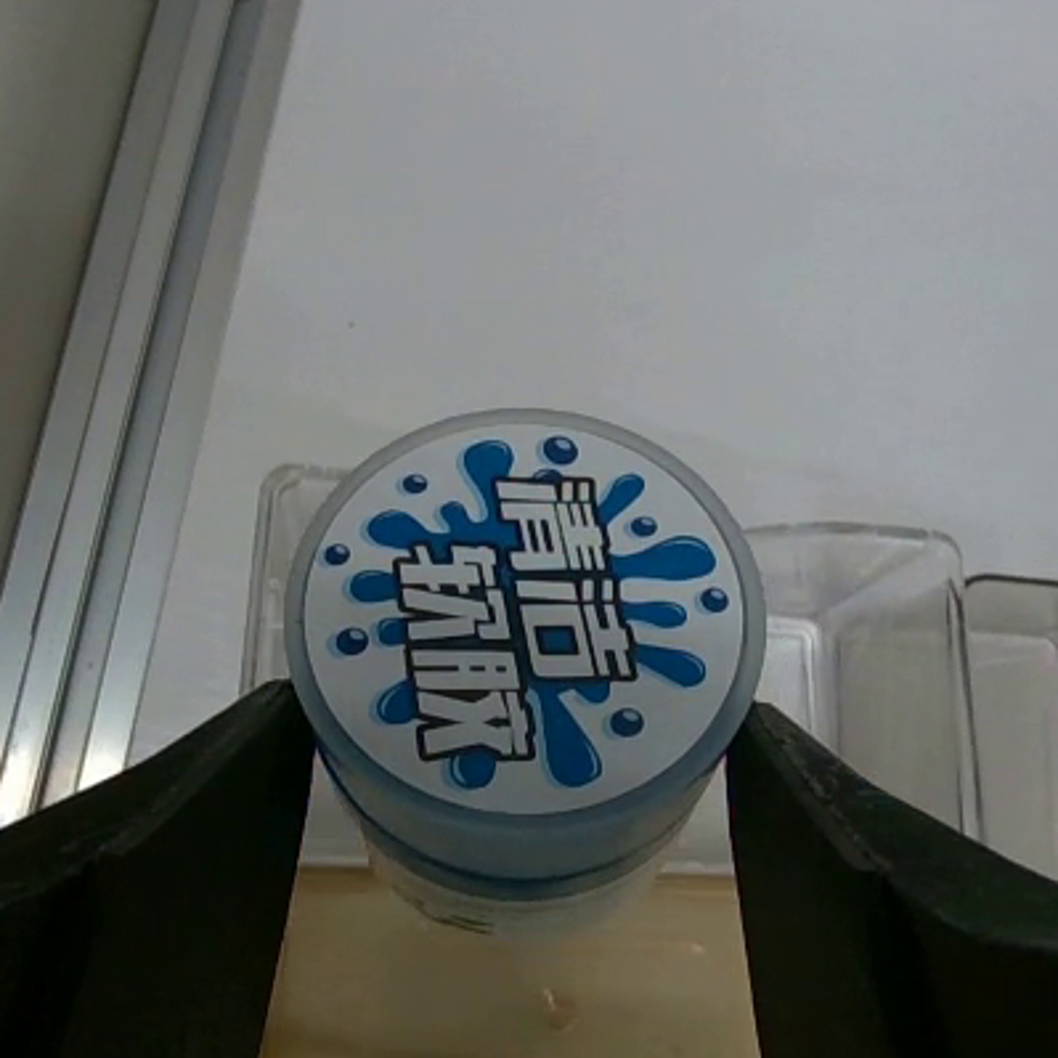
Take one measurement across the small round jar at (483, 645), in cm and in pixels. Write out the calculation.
Physical span ≈ 5.9 cm
Edge pixels: (302, 541), (708, 776)
Apparent span = √((708 − 302)² + (776 − 541)²) = 469 px
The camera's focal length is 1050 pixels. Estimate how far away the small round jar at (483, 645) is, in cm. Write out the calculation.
Depth = focal length × physical span / apparent span = 1050 × 5.9 / 469 = 13.2 cm
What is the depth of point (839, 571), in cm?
27.0
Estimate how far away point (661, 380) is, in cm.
30.8
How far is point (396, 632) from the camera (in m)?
0.128
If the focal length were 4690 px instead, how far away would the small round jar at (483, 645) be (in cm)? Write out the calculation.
Depth = focal length × physical span / apparent span = 4690 × 5.9 / 469 = 59.0 cm
